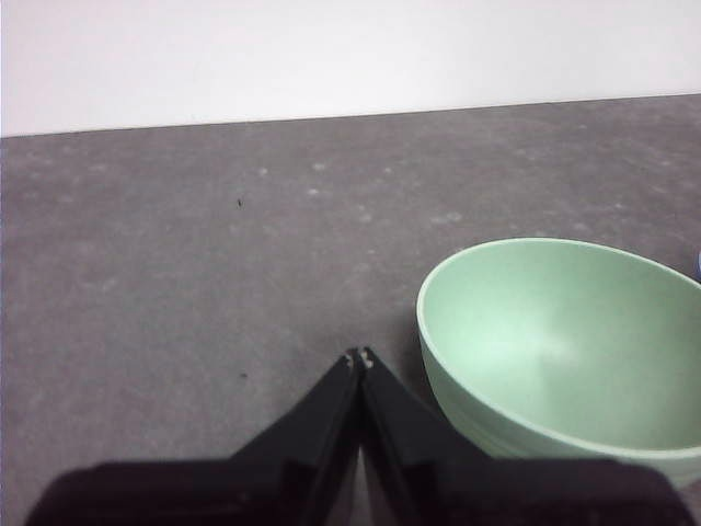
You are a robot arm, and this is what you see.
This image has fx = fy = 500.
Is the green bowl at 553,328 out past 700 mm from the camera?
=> No.
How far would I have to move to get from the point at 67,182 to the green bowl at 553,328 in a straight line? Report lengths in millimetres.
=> Measured point to point, the point at 67,182 and the green bowl at 553,328 are 515 mm apart.
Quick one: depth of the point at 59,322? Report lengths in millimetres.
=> The point at 59,322 lies at roughly 342 mm from the camera.
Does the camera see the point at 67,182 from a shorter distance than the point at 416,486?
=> No.
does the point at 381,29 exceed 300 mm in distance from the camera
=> Yes.
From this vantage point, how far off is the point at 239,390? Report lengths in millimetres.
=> The z-distance from the camera to the point at 239,390 is 290 mm.
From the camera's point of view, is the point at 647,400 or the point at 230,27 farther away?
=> Ranking the point at 230,27 and the point at 647,400 by depth, the farther comes out as the point at 230,27.
